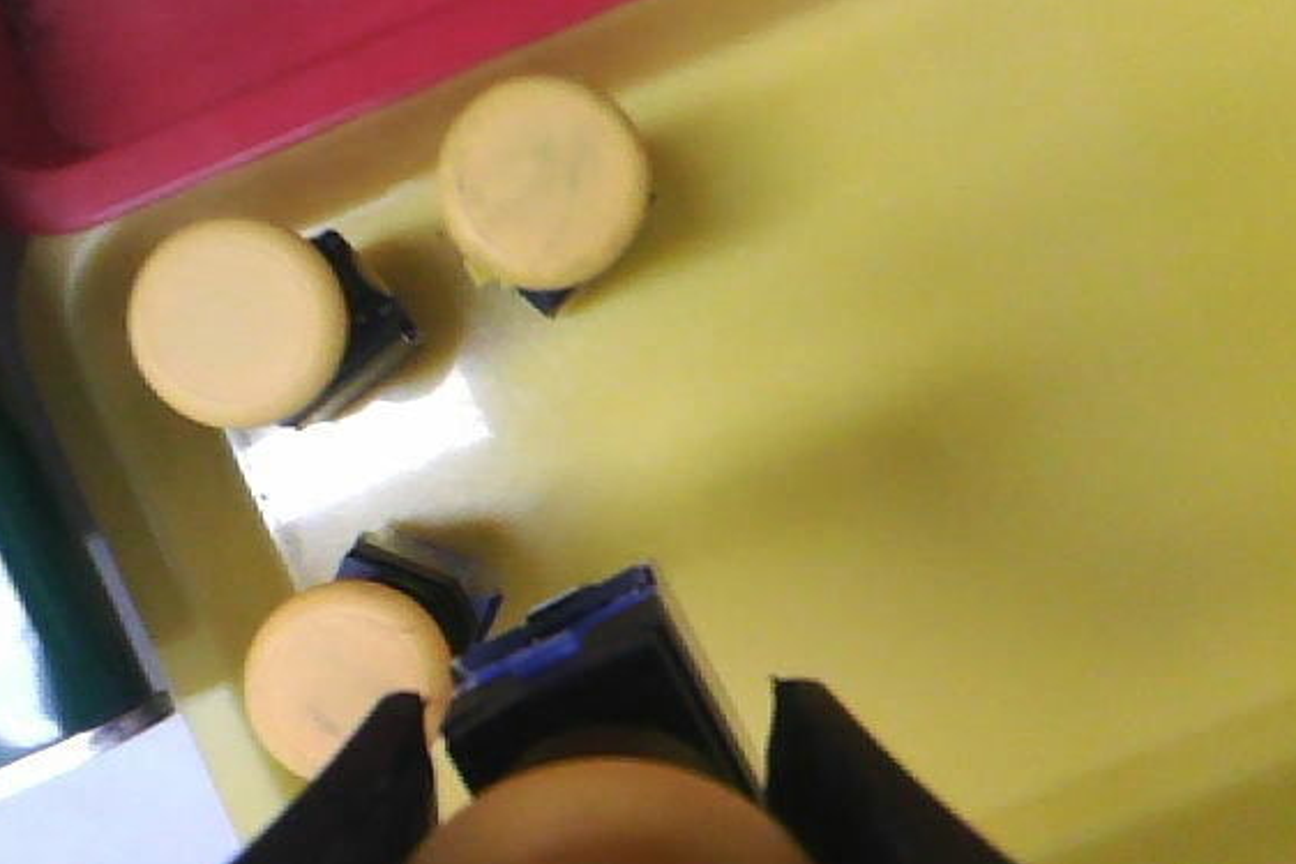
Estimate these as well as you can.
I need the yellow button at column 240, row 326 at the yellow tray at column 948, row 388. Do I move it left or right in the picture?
right
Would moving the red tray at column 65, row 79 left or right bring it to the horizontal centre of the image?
right
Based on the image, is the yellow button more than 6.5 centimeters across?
No
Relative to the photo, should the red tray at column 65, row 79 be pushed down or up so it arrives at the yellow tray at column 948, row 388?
down
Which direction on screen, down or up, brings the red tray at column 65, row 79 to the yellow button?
down
